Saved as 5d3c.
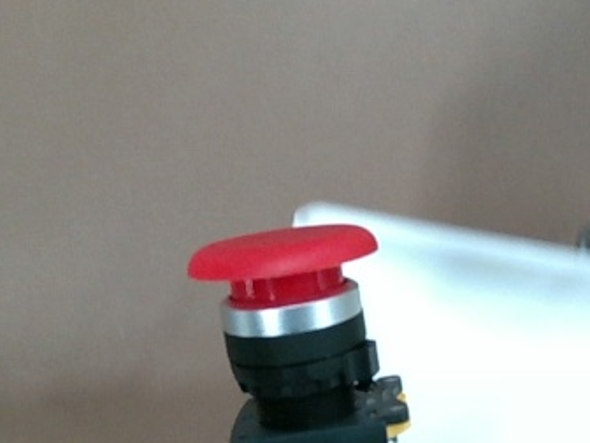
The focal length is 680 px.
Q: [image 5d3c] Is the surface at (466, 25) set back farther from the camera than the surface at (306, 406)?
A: yes
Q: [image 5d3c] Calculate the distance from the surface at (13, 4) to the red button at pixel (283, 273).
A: Around 37.1 centimetres, point to point.
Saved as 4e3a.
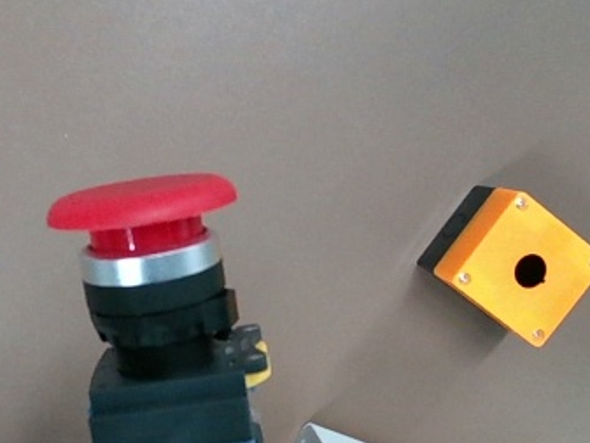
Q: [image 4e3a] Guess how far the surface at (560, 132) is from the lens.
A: The camera is 50.0 centimetres from the surface at (560, 132).
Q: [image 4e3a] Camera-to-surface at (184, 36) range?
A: Estimated at 44.6 centimetres.
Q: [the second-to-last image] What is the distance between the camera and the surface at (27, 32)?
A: Estimated at 43.9 centimetres.
